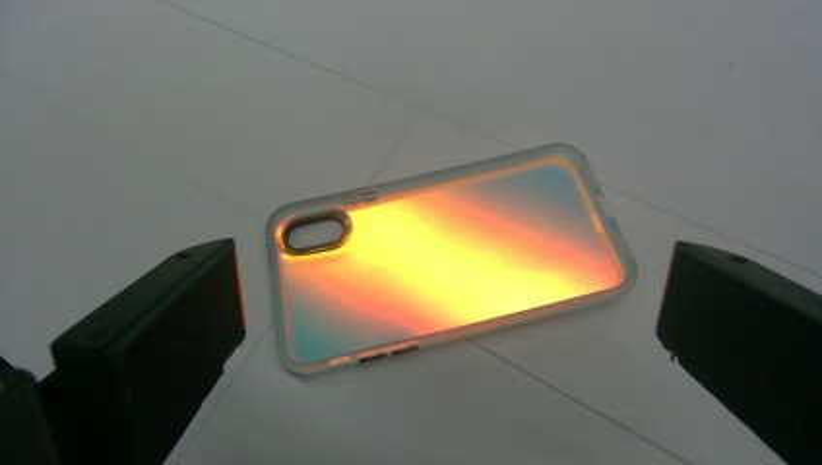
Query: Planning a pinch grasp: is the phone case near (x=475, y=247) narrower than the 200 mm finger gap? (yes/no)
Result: yes
